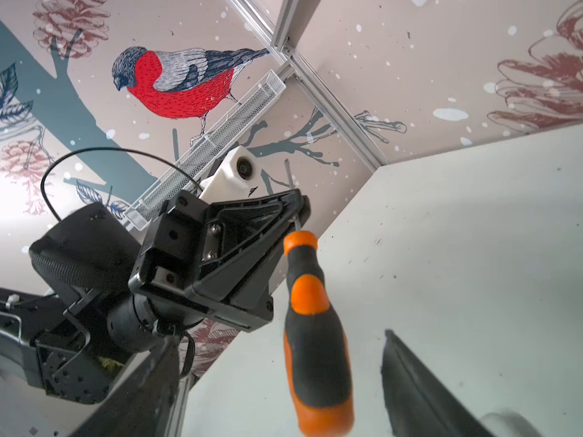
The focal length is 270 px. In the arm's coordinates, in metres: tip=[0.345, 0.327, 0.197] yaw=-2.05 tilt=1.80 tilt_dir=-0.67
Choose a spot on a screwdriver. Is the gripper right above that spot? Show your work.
Screwdriver: at (318, 366)
Going straight down, the gripper lands at: (295, 366)
Gap right in the picture ≈ 0.008 m
Gap up in the picture ≈ -0.002 m
Picture right, in the arm's axes = (cos(yaw), sin(yaw)) = (cos(-2.05), sin(-2.05)) = (-0.461, -0.887)
Picture up, in the arm's axes = (-sin(yaw), cos(yaw)) = (0.887, -0.461)
Move = gap right × picture right + gap up × picture up = 0.008 × (-0.461, -0.887) + (-0.002) × (0.887, -0.461) = (-0.005, -0.006) m
Goal = tip + move = (0.345, 0.327) + (-0.005, -0.006) = (0.340, 0.321) m
Length of the move = √((-0.005)² + (-0.006)²) = 0.008 m
Lined up (within 0.02 m)? 0.008 < 0.02, so yes
